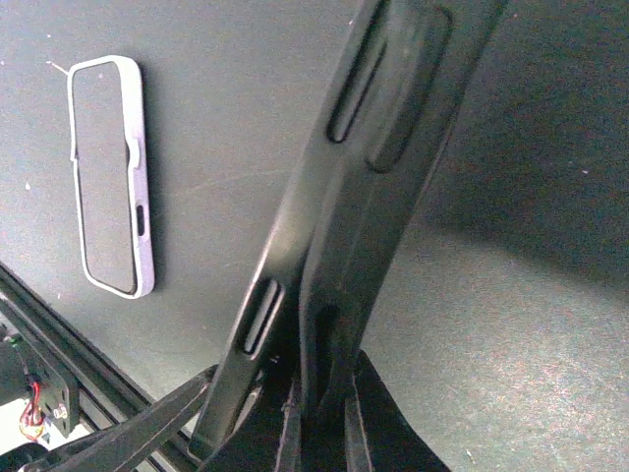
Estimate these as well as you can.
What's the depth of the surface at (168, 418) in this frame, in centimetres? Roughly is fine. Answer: 9 cm
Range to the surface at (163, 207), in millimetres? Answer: 237 mm
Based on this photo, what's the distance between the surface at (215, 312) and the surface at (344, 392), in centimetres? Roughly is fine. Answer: 17 cm
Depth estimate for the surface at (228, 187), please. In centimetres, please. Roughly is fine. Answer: 20 cm
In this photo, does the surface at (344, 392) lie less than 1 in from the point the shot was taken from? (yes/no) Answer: no
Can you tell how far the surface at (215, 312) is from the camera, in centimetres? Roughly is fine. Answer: 22 cm
